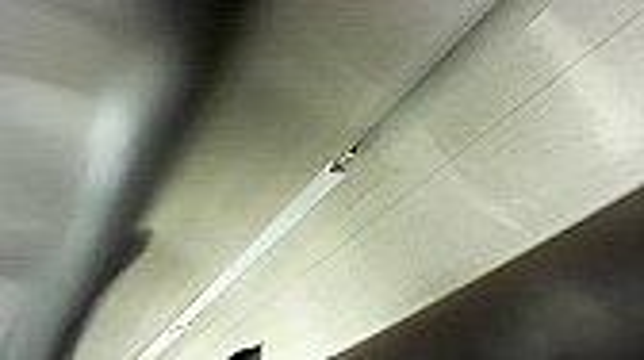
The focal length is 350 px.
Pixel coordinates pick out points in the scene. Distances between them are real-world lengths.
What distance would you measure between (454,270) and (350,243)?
0.268 metres

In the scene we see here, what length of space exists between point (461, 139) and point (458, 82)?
11.4cm

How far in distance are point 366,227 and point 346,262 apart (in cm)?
11.8

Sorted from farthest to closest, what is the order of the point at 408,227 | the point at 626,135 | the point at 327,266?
the point at 327,266
the point at 408,227
the point at 626,135

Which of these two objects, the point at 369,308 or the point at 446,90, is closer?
the point at 446,90

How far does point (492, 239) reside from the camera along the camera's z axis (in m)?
0.703

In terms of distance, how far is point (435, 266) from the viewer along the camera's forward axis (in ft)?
2.559

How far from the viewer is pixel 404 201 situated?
803 mm

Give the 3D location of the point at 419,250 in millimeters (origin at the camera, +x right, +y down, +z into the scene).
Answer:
(226, 164, 797)

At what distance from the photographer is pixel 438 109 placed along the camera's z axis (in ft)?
2.353

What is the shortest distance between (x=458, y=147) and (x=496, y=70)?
6.25 inches

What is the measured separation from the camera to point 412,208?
79.5 cm

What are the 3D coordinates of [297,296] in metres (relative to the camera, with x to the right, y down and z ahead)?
(-0.075, 0.363, 1.071)

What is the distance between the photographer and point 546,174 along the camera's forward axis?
0.633 meters

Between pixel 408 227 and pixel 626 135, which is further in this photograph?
pixel 408 227

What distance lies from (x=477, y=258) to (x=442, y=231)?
0.086 meters

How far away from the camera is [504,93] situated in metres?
0.644

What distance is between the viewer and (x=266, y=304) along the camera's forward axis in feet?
3.831

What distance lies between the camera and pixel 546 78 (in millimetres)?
607

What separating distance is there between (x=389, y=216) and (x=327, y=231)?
0.658 feet

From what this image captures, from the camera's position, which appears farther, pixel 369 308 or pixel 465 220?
pixel 369 308

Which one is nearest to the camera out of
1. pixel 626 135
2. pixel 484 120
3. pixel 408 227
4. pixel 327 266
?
pixel 626 135

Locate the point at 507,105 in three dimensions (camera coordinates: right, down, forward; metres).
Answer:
(0.347, -0.139, 0.644)
